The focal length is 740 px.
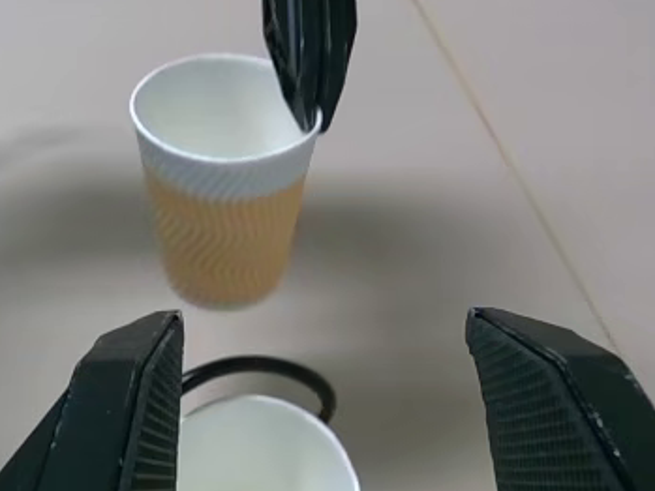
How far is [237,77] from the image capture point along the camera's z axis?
0.978 ft

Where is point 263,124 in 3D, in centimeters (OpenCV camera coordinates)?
(-2.6, -4.9, 30.2)

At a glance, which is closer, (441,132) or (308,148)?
(308,148)

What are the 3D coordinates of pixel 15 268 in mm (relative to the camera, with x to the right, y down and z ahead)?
(-169, 13, 390)

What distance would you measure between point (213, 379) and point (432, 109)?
0.935 feet

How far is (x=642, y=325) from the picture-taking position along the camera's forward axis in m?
0.485

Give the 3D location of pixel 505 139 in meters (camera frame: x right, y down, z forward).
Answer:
(0.129, -0.077, 0.561)

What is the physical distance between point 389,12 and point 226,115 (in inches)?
13.90

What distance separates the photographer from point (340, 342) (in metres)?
0.410

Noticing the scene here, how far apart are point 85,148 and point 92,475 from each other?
0.416 m

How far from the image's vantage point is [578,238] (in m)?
0.517

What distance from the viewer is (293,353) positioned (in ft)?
1.300

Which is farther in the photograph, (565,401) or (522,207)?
(522,207)

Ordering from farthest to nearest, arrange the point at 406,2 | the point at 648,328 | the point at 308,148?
the point at 406,2 → the point at 648,328 → the point at 308,148

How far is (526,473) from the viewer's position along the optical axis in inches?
3.37

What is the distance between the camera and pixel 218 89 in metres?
0.301

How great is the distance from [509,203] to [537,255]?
44 millimetres

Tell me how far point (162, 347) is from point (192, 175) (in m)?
0.182

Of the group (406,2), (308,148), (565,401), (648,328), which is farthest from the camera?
(406,2)

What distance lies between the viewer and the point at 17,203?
41.6 centimetres

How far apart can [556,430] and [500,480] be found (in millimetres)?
21

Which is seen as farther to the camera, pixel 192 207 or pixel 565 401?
pixel 192 207

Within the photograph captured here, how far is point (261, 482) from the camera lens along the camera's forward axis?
0.305 meters
